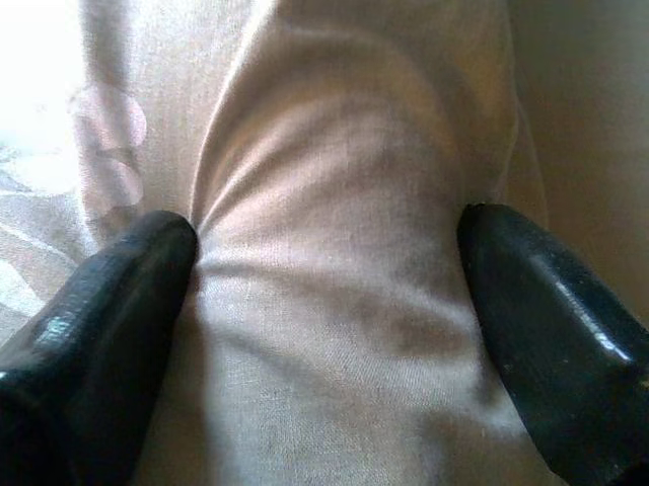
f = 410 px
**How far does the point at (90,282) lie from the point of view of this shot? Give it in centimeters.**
6.5

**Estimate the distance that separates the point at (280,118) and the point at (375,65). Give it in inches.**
0.9

